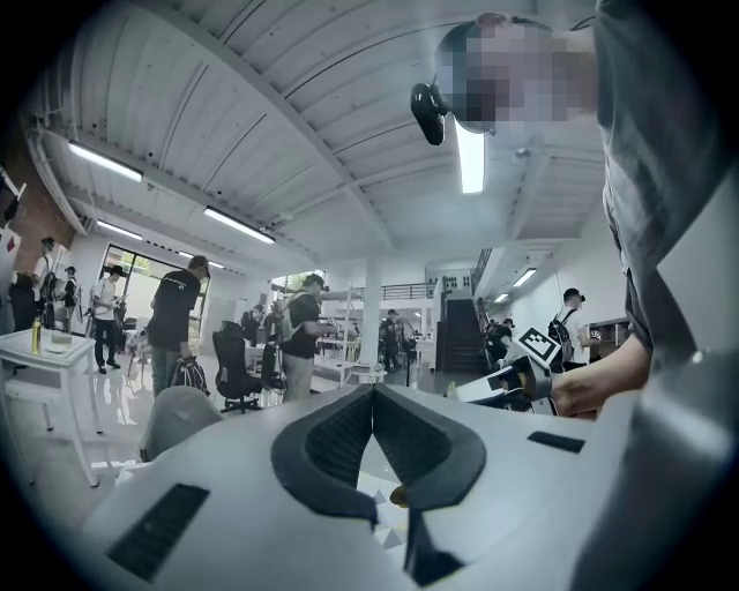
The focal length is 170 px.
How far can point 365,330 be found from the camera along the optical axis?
312.6cm

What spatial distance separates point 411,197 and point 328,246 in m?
2.034

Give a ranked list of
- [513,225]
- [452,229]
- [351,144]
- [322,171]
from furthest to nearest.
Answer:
[452,229] → [513,225] → [322,171] → [351,144]

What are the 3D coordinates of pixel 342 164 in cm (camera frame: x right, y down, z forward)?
(-30.6, -144.1, 163.6)

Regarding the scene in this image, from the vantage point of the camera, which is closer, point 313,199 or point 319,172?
point 319,172

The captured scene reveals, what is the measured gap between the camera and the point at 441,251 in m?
2.860

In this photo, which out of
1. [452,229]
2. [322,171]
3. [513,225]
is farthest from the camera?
[452,229]

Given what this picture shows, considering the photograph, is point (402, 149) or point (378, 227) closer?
point (402, 149)

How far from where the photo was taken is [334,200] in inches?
87.19

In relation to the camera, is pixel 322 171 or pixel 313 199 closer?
pixel 322 171

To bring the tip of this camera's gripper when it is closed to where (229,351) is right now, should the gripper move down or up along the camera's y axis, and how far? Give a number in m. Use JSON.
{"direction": "down", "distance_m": 0.530}

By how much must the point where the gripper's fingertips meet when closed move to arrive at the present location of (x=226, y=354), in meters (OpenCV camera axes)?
(-1.512, 0.571, 1.365)

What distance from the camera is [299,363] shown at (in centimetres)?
156.9

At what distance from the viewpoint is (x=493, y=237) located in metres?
2.481

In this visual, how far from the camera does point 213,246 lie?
3287mm

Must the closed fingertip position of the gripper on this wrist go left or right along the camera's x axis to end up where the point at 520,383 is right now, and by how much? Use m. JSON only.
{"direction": "right", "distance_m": 0.187}

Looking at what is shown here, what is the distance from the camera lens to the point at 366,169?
66.47 inches

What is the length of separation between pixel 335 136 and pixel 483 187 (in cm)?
146.5

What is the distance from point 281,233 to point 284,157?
1.736 m

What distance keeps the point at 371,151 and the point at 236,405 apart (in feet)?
10.573

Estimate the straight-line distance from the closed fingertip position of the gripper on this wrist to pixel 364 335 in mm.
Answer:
3083

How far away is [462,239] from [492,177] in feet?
4.171

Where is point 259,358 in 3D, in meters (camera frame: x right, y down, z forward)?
(-1.905, 1.081, 2.605)

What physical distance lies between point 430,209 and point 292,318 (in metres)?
2.267

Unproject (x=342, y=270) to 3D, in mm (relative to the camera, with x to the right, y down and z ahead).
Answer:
(-651, -583, 4002)

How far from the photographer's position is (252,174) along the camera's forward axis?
5.465ft

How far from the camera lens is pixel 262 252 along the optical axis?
3.781 metres
